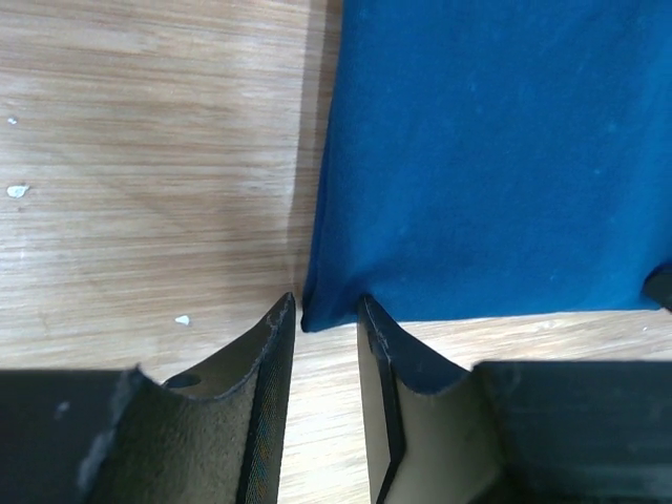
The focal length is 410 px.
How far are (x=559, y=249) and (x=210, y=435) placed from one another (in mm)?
166

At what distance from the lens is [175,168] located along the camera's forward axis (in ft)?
0.396

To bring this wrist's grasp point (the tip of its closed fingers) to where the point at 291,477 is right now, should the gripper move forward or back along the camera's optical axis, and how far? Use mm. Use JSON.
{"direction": "forward", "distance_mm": 39}

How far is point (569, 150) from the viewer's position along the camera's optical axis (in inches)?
6.15

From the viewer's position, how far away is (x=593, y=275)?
0.188 metres

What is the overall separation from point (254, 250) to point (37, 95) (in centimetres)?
7.2

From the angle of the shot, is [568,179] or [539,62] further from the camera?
[568,179]

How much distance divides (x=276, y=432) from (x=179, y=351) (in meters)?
0.062

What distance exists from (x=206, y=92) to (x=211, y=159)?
0.019 m

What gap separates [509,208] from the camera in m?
0.158

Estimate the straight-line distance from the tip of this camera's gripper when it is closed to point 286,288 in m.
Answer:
0.016

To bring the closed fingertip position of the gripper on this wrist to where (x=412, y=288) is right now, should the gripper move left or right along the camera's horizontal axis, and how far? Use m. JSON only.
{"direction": "right", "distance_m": 0.032}

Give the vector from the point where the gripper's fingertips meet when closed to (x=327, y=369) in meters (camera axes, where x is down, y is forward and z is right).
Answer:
(0.029, 0.022, -0.001)

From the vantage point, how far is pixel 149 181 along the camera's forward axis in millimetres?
120

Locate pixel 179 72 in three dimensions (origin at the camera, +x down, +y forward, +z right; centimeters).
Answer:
(-5.0, 11.2, -4.3)

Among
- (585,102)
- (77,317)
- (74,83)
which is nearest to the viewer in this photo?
(74,83)

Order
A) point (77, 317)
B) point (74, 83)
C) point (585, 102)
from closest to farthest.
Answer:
point (74, 83), point (77, 317), point (585, 102)

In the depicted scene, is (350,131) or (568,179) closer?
(350,131)

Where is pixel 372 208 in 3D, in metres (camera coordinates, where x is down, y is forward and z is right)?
(-0.016, 0.140, 0.012)

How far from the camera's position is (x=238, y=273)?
0.461 feet

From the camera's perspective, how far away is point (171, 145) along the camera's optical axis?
11.8 cm

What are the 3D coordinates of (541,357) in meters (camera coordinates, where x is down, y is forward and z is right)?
(0.056, 0.223, 0.111)

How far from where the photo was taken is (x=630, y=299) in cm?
20.7

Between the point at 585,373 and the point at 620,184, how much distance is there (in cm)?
17.1

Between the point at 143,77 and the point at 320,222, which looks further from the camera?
the point at 320,222

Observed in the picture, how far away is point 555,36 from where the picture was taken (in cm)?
13.6
